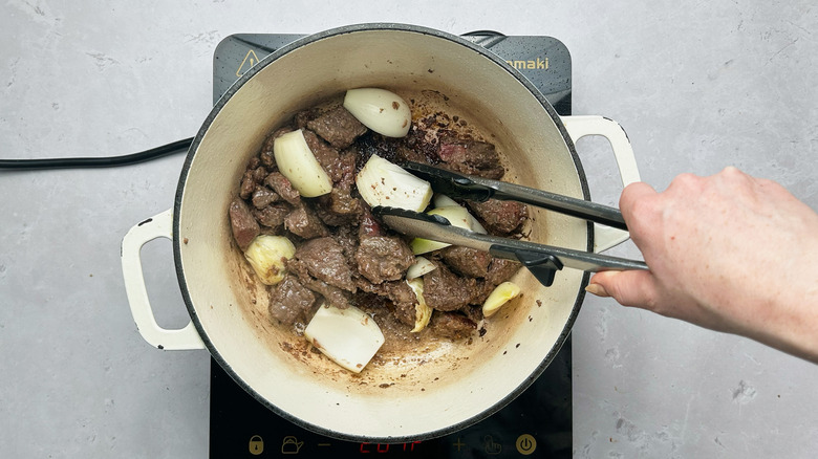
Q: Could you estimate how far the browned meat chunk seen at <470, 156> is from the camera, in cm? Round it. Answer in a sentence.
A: The distance between the lens and the browned meat chunk seen at <470, 156> is 63 centimeters.
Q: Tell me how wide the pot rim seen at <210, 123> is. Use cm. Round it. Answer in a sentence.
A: To fit around the pot rim seen at <210, 123>, the fingers should spread 26 centimeters.
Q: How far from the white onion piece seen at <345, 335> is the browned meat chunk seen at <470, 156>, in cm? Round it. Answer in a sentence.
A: The straight-line distance between the browned meat chunk seen at <470, 156> and the white onion piece seen at <345, 335> is 16 centimeters.
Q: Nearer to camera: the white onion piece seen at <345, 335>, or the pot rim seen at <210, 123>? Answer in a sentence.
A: Comparing the white onion piece seen at <345, 335> and the pot rim seen at <210, 123>, the smaller distance from the camera belongs to the pot rim.
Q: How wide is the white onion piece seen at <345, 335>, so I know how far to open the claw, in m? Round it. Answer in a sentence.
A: The white onion piece seen at <345, 335> is roughly 0.04 meters across.
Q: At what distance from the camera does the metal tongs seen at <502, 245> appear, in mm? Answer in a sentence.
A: The metal tongs seen at <502, 245> is at a depth of 521 millimeters.
